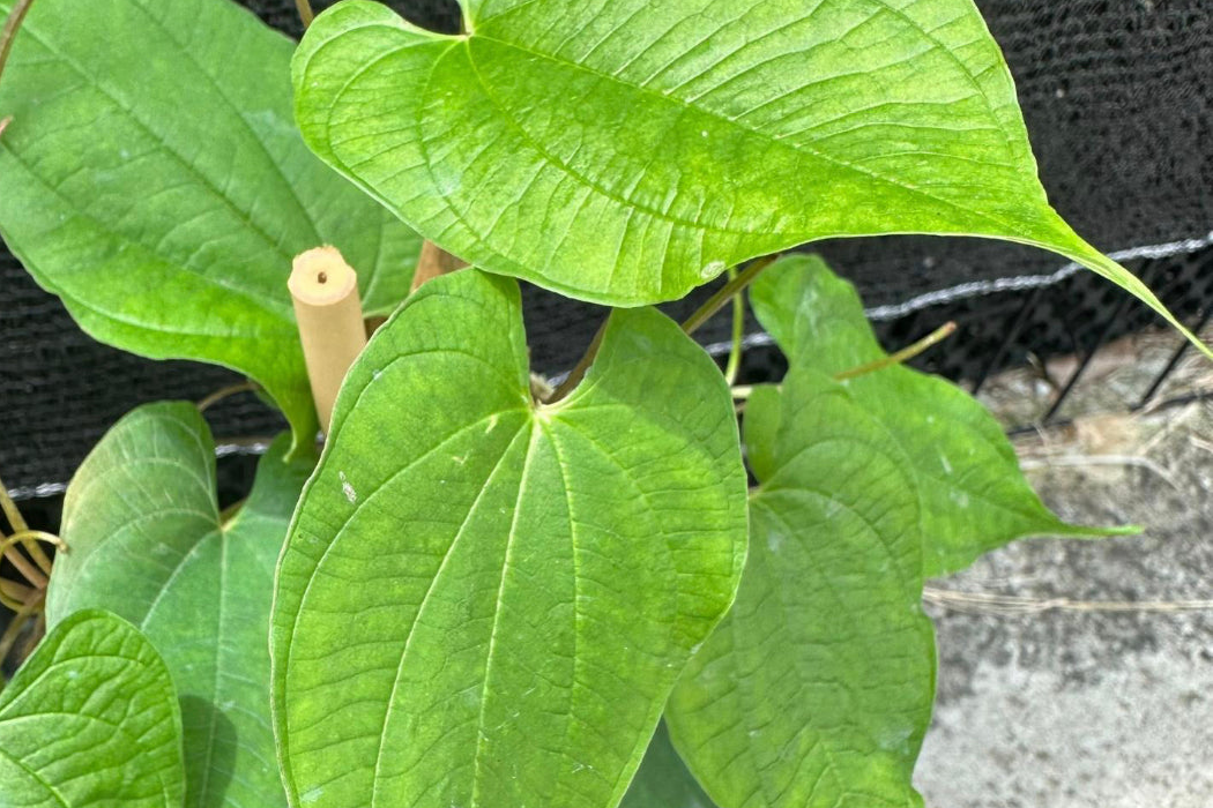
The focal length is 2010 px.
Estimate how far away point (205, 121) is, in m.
0.39
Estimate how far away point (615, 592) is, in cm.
33.4
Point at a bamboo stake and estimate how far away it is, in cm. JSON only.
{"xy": [327, 321], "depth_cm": 35.0}
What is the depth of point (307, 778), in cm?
32.0
